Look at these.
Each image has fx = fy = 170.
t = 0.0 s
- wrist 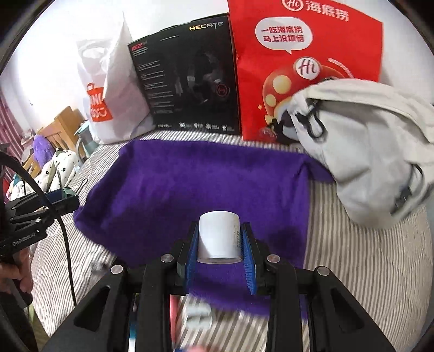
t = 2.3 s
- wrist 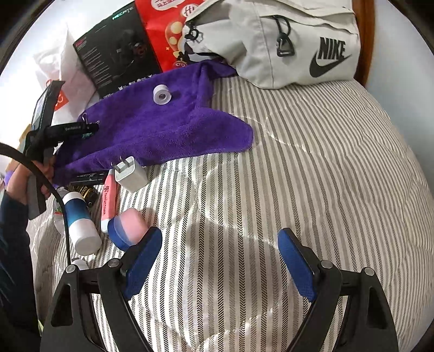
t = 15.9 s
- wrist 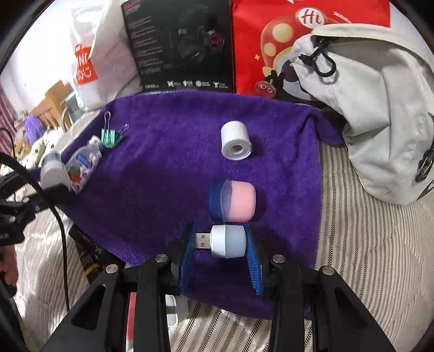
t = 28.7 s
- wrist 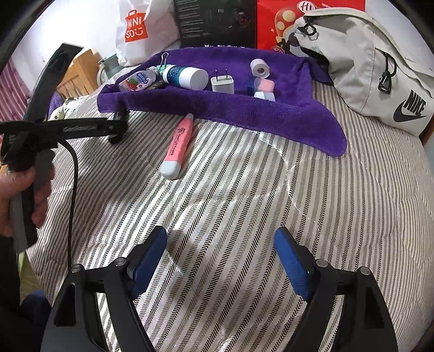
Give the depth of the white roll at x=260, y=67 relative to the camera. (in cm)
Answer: Approximately 20.9 centimeters.
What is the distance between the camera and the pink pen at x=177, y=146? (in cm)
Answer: Approximately 15.3 centimeters.
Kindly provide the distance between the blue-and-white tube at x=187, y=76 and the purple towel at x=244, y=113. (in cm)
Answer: Approximately 11.0 centimeters.
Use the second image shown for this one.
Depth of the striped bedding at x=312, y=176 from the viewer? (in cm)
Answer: Approximately 14.0 centimeters.
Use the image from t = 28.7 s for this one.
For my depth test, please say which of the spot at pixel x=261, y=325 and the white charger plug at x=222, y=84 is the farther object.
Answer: The white charger plug at x=222, y=84.
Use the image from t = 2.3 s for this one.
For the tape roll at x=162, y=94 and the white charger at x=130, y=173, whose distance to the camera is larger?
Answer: The tape roll.
